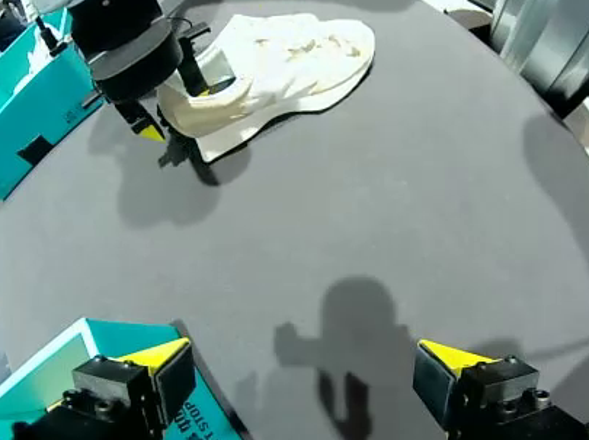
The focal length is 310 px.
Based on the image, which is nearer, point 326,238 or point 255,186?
point 326,238

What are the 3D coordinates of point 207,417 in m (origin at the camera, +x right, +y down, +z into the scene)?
(-0.083, 0.176, 0.229)

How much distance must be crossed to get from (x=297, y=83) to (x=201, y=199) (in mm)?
171

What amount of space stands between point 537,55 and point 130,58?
838mm

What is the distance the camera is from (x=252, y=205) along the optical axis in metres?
0.336

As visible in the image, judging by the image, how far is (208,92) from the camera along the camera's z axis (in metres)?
0.309

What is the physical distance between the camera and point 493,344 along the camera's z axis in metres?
0.254

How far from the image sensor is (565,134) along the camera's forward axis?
1.065 feet

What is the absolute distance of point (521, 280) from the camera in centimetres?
27.1

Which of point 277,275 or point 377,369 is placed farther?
point 277,275

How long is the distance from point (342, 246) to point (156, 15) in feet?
0.901

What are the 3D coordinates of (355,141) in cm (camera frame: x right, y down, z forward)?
(7.1, -9.3, 34.9)

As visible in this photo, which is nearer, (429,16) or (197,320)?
(197,320)

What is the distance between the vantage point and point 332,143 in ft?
1.155

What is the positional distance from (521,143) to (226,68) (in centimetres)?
38.9

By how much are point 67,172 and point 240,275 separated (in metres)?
0.352

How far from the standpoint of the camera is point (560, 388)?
0.217m

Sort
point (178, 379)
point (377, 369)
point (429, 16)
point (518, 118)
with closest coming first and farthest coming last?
point (178, 379), point (377, 369), point (518, 118), point (429, 16)

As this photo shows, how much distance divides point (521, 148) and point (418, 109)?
0.508ft

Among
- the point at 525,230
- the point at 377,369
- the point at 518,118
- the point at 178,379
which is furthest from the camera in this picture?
the point at 518,118

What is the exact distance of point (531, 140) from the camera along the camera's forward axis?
1.072 feet

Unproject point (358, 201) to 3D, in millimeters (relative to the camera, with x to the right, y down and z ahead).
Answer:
(68, -21, 324)

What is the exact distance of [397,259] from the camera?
299 millimetres
